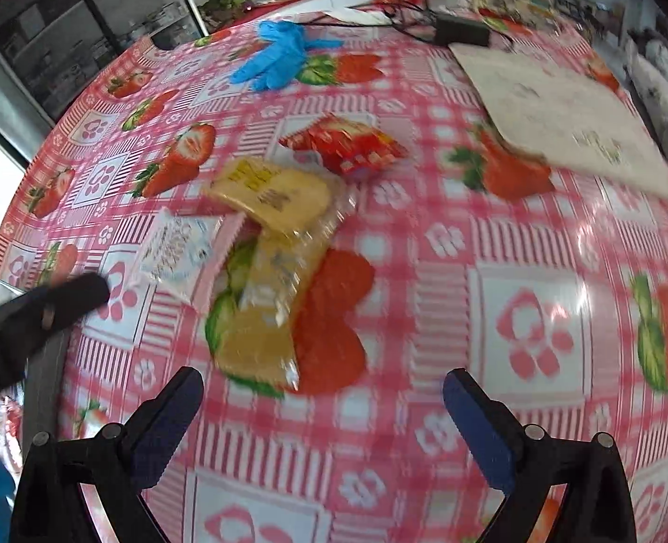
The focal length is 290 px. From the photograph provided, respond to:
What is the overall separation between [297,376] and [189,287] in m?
0.07

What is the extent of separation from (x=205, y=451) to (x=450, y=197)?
185 millimetres

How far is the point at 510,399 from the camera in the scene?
103 millimetres

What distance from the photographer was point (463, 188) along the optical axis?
0.15 metres

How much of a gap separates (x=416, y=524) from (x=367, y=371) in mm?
76

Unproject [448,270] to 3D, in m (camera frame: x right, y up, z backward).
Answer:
(0.055, 0.001, -0.132)

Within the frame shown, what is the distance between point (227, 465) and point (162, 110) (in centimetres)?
35.7

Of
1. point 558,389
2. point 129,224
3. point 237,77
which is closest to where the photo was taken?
point 558,389

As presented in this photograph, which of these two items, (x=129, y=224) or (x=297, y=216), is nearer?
(x=297, y=216)

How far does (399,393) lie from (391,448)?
0.95 inches

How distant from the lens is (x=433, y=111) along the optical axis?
18.5 cm

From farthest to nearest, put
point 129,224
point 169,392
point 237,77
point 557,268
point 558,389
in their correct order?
point 237,77
point 129,224
point 557,268
point 558,389
point 169,392

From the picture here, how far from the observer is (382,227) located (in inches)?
5.81

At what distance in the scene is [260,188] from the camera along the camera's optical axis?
0.481ft

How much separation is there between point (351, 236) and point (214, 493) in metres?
0.15

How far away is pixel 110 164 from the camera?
23.6cm

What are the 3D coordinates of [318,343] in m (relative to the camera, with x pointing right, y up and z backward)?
(-0.007, -0.032, -0.127)

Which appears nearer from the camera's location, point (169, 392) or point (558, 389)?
point (169, 392)

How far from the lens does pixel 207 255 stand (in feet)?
0.45

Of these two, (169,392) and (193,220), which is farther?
(193,220)

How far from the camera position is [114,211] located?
195 mm

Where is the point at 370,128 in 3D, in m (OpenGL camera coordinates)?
(0.020, 0.078, -0.145)

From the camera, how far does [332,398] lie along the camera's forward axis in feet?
0.38
